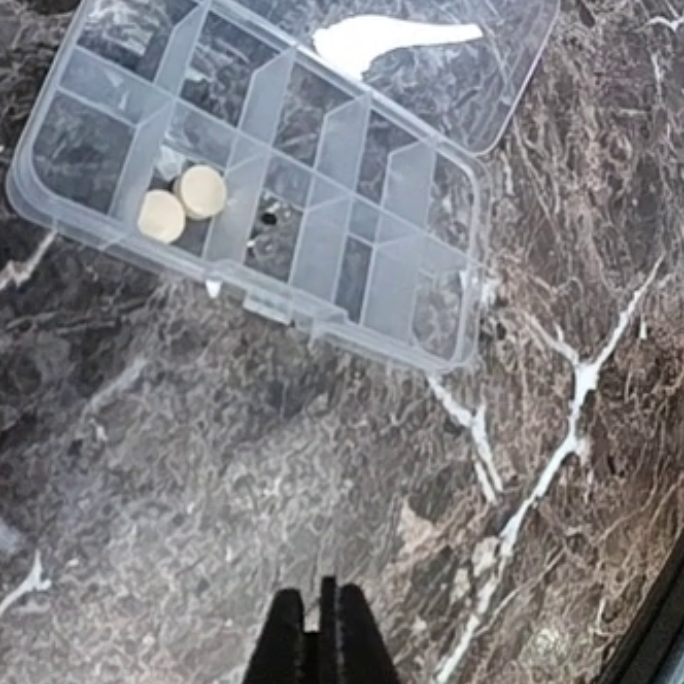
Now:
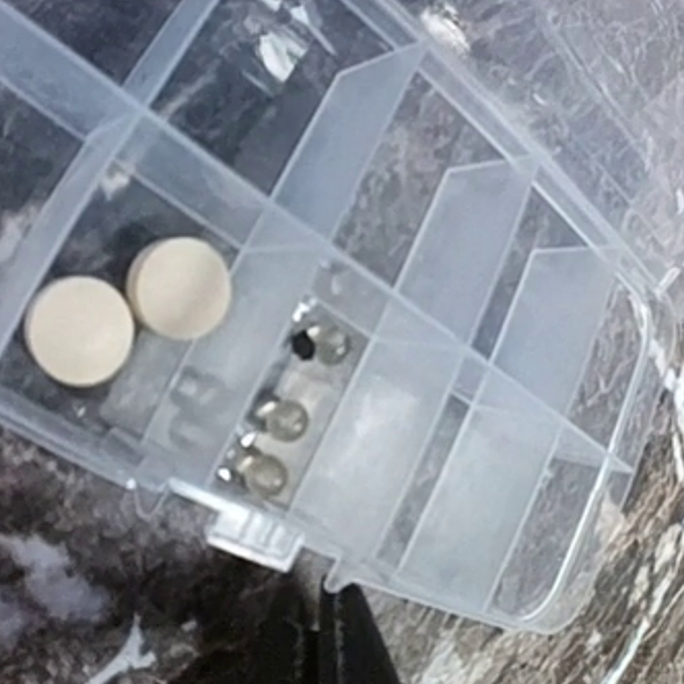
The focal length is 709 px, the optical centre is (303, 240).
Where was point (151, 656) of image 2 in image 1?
[48, 582]
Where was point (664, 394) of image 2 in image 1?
[460, 429]
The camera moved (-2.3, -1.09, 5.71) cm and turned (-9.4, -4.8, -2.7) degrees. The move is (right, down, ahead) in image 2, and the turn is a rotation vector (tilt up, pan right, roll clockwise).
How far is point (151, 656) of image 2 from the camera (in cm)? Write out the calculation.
Same point in image 1: (48, 582)
Lens distortion: too large to triangulate
Depth by eye ≈ 8.3 cm
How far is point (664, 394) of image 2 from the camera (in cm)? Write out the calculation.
Same point in image 1: (460, 429)
Lens distortion: too large to triangulate
Depth by eye ≈ 15.1 cm
